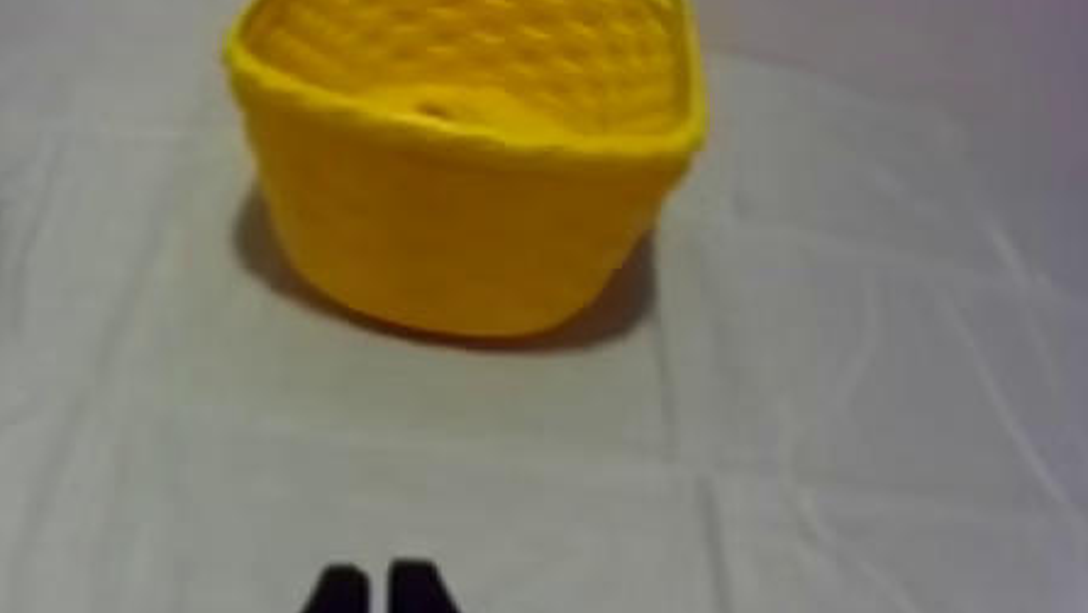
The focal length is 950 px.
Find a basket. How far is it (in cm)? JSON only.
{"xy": [469, 94], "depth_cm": 48.8}
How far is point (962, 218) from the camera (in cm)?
49.8
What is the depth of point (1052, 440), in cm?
38.1
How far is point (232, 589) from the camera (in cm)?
29.1
